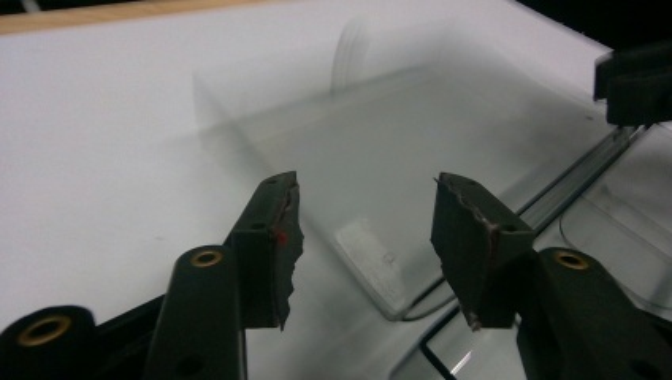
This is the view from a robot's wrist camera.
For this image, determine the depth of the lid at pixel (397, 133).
208 millimetres

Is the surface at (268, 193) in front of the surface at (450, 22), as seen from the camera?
yes

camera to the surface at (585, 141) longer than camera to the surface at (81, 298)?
yes

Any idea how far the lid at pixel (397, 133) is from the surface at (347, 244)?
87 millimetres

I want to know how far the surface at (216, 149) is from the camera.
178 millimetres

